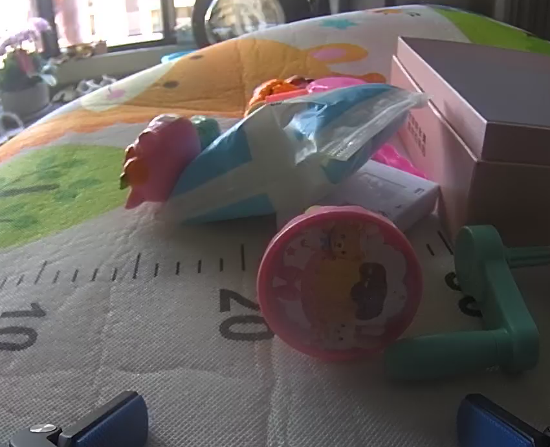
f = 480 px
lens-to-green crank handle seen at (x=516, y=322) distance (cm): 15.3
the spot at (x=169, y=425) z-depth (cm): 14.5
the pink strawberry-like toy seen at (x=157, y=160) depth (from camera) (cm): 23.8
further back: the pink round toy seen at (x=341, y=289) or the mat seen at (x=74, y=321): mat
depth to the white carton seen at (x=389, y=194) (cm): 23.0
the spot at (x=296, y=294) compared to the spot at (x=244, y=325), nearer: spot at (x=296, y=294)
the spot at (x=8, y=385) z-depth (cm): 15.6
